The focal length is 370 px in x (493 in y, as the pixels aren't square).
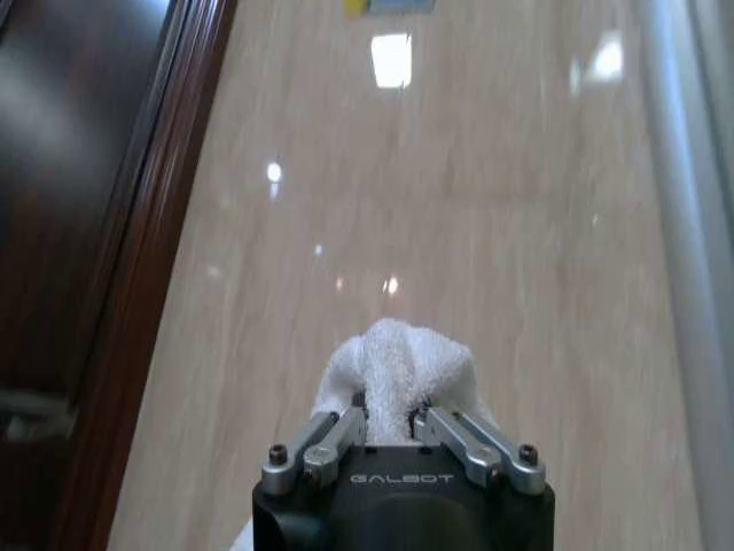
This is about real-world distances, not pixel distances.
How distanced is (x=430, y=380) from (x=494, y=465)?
0.204ft

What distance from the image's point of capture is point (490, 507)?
0.11 metres

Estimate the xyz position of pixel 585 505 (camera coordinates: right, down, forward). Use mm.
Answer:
(217, 172, 369)

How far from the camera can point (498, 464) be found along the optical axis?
0.12m

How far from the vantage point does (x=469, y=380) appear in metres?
0.19

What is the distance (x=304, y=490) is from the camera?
119mm

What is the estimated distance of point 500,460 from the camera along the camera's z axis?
4.84 inches

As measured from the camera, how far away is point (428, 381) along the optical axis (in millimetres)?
181

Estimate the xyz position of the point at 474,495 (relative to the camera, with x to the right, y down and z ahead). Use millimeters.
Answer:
(33, 52, 117)

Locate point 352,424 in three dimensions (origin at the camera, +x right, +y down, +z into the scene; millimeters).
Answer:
(-7, 45, 155)

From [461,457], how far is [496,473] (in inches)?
0.63

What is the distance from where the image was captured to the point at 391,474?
0.411 ft

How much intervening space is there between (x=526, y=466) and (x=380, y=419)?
0.228 feet

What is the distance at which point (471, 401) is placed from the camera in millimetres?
190

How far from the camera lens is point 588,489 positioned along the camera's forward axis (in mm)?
373
